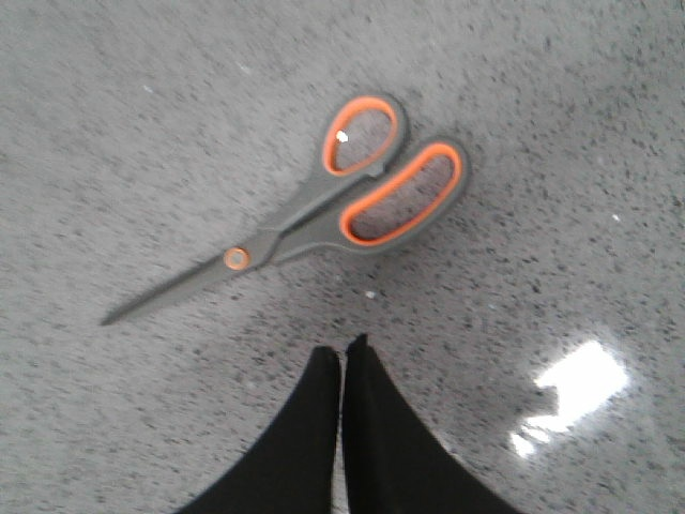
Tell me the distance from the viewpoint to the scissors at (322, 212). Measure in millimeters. It's about 258 millimeters away.
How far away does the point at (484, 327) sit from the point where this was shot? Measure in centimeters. The camera is 23.7 centimeters from the point at (484, 327).
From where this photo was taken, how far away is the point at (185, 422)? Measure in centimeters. About 26.0 centimeters from the camera.
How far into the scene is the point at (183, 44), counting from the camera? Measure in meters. 0.297 meters from the camera.
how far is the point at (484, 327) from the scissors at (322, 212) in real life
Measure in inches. About 3.6 inches apart.
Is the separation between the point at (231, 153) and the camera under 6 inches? no
